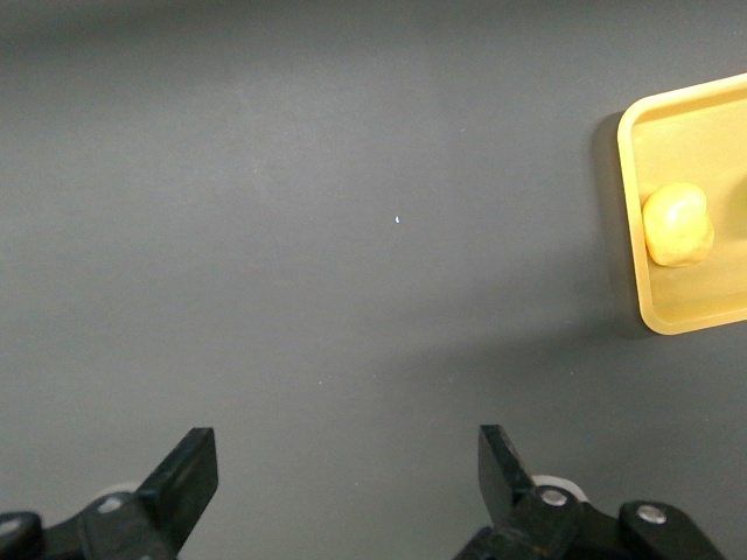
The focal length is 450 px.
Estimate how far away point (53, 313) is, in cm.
54.5
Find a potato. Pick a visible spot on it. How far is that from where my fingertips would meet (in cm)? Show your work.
Where the fingertips would meet: at (348, 455), depth ≈ 16.4 cm
Potato: at (677, 223), depth ≈ 46.3 cm
Ahead = object depth − fingertip depth = 46.3 − 16.4 = 29.9 cm
Right of the fingertips ≈ 32.0 cm
Down from the fingertips ≈ -12.6 cm
Distance = √(ahead² + right² + down²) = √(29.9² + 32.0² + (-12.6)²) = 45.6 cm
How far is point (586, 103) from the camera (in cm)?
49.4
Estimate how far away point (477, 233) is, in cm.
52.1
